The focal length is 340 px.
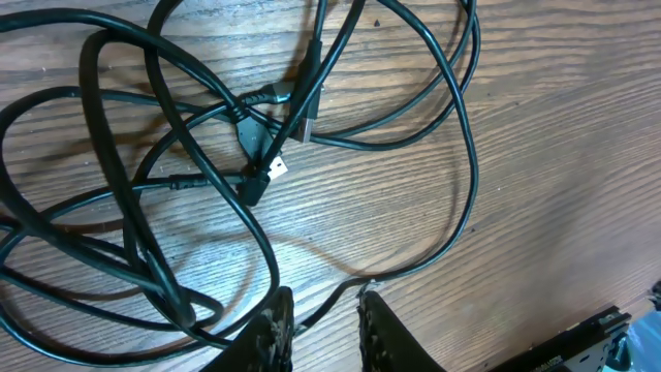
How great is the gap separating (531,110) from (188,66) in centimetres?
23.9

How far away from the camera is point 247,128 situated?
0.575 feet

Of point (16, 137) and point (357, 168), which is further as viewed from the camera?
point (357, 168)

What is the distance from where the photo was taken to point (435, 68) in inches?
8.26

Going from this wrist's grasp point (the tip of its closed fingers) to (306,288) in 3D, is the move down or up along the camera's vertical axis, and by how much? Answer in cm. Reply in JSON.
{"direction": "down", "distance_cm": 3.7}

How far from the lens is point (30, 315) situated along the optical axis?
0.566 feet

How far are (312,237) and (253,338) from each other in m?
0.156

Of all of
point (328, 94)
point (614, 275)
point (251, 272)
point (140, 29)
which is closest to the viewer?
point (140, 29)

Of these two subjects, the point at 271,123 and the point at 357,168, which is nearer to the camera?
the point at 271,123

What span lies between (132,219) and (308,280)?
14.7 cm

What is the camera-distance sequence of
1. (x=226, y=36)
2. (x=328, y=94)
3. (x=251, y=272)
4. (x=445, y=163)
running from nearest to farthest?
(x=226, y=36), (x=328, y=94), (x=251, y=272), (x=445, y=163)

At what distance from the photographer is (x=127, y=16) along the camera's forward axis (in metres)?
0.144

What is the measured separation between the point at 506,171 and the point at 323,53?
17.7 centimetres

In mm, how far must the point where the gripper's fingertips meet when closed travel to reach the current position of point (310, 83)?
114

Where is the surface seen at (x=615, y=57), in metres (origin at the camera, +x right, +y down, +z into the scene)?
(0.228, -0.104, 0.267)

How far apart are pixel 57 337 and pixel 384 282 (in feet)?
0.677

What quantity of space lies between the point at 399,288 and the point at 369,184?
99mm

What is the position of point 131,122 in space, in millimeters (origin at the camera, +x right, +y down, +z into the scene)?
(-95, -31, 159)

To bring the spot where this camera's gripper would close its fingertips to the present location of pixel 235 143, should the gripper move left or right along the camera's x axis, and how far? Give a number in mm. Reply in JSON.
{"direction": "left", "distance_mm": 50}

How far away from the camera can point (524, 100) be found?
0.247 meters

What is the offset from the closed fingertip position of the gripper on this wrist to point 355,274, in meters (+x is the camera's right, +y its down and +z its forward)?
(0.019, 0.030, 0.150)

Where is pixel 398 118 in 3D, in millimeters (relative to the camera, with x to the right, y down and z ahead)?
(42, -43, 213)

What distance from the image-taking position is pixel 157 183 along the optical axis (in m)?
0.167

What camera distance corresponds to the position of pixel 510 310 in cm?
33.9

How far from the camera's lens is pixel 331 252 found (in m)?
0.230

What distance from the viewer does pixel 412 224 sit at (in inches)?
9.79
